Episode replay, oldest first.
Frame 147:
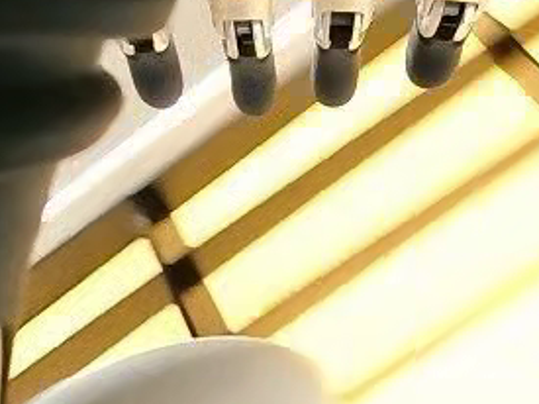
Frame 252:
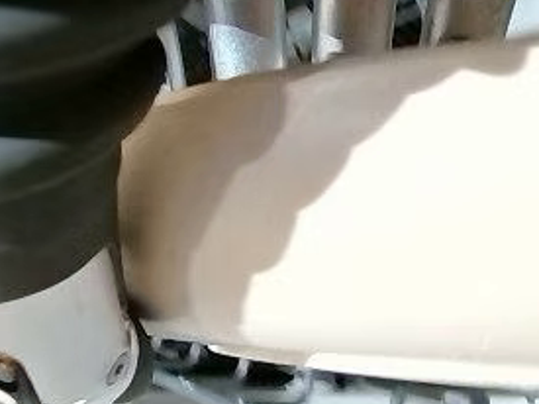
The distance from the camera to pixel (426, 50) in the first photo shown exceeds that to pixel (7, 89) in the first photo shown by 10.9 centimetres.
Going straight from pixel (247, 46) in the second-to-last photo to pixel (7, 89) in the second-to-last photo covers 12.6 centimetres.
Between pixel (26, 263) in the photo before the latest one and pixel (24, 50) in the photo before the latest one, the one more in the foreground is pixel (24, 50) in the photo before the latest one.
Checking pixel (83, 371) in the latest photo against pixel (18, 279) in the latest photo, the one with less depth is pixel (18, 279) in the latest photo.
